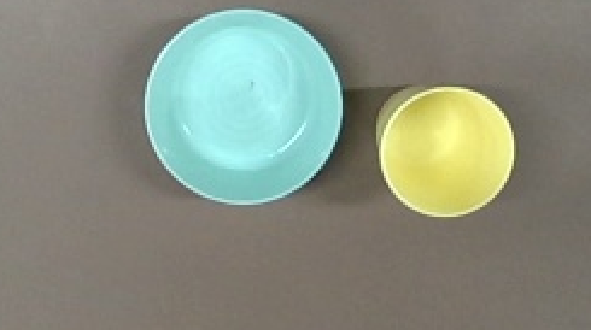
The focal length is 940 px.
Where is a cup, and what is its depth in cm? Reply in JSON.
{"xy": [442, 136], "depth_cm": 57.6}
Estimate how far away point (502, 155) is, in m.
0.551
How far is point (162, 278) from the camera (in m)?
0.617
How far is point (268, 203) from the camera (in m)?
0.614
